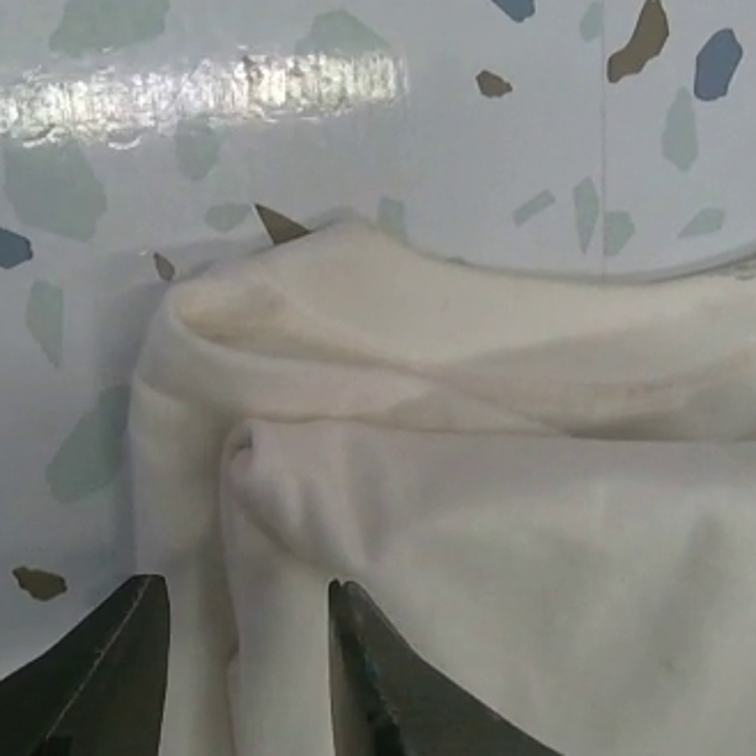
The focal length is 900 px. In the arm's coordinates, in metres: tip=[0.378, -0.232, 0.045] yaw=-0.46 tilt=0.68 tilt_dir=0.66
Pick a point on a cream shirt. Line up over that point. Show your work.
Cream shirt: at (582, 534)
Going straight down, the gripper lands at: (219, 562)
Gap right in the image ≈ 0.061 m
Gap up in the image ≈ 0.006 m
Image right, in the arm's axes = (cos(yaw), sin(yaw)) = (cos(-0.46), sin(-0.46)) = (0.896, -0.444)
Image up, in the arm's axes = (-sin(yaw), cos(yaw)) = (0.444, 0.896)
Move = gap right * image right + gap up * image up = 0.061 * (0.896, -0.444) + 0.006 * (0.444, 0.896) = (0.057, -0.022) m
Target = tip + move = (0.378, -0.232) + (0.057, -0.022) = (0.435, -0.254) m
Length of the move = sqrt(0.057^2 + (-0.022)^2) = 0.061 m
Lined up already (within 0.02 m)? 0.061 >= 0.02, so no
